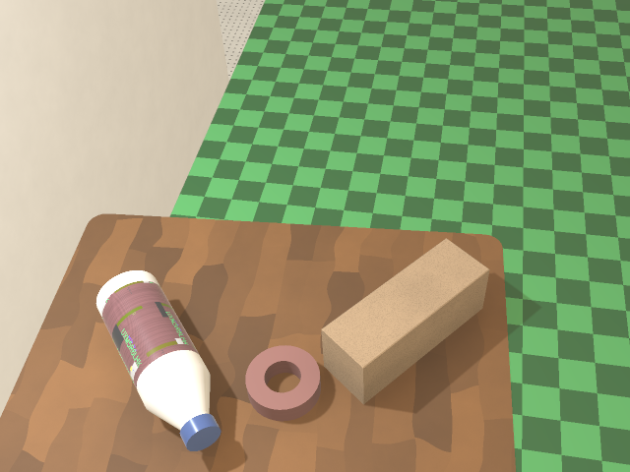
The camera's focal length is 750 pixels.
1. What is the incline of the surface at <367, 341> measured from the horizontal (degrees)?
0
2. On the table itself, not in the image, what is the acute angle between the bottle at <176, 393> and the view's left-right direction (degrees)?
60
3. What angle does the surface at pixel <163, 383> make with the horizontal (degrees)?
33
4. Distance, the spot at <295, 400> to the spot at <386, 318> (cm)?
10.3
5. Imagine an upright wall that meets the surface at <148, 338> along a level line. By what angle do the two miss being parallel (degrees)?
81
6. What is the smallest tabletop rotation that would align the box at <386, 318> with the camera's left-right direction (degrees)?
40
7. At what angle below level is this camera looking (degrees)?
47
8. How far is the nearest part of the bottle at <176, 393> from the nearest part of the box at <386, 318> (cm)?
9.9
